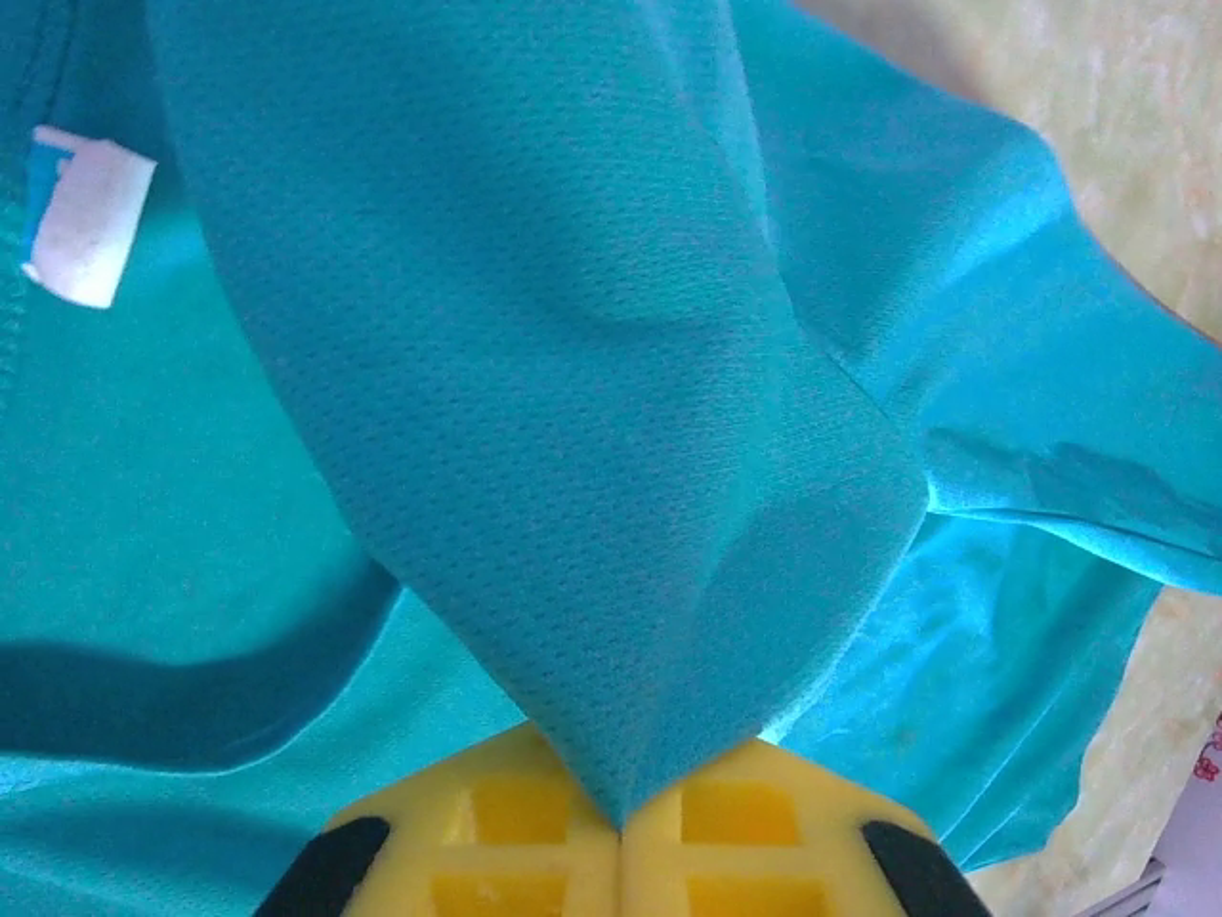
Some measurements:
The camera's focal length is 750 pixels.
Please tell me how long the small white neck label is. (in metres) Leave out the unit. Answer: 0.026
